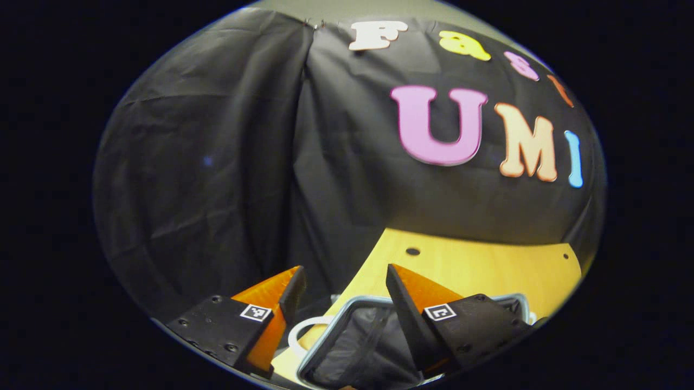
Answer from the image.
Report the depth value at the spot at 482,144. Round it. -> About 0.42 meters
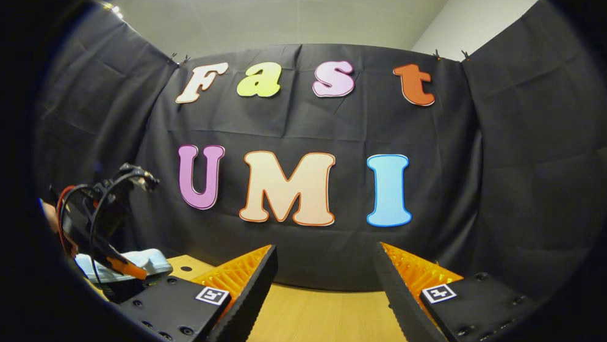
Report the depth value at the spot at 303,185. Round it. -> About 0.70 meters
